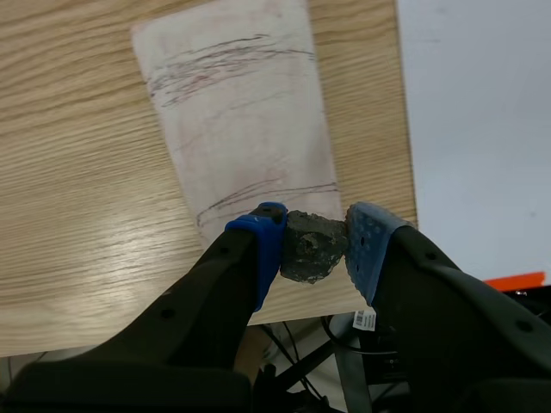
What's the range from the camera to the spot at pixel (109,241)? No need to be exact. 6 in
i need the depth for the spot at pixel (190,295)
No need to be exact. 3 in
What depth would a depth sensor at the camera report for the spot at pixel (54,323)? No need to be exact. 8 in
